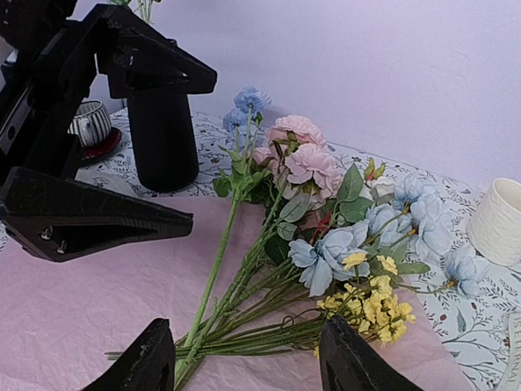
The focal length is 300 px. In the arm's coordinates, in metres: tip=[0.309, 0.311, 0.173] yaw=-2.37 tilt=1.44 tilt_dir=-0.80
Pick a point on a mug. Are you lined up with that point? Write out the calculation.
Mug: pixel (494, 228)
Spot straight below the gripper: below the image
Offset right in the image ≈ 0.316 m
Offset up in the image ≈ 0.151 m
Image right, in the arm's axes = (cos(yaw), sin(yaw)) = (cos(-2.37), sin(-2.37)) = (-0.717, -0.697)
Image up, in the arm's axes = (-sin(yaw), cos(yaw)) = (0.697, -0.717)
Move = offset right × image right + offset up × image up = 0.316 × (-0.717, -0.697) + 0.151 × (0.697, -0.717) = (-0.121, -0.329) m
Goal = tip + move = (0.309, 0.311) + (-0.121, -0.329) = (0.188, -0.018) m
Distance to move = √((-0.121)² + (-0.329)²) = 0.351 m
Lined up (within 0.02 m)? 0.351 ≥ 0.02, so no
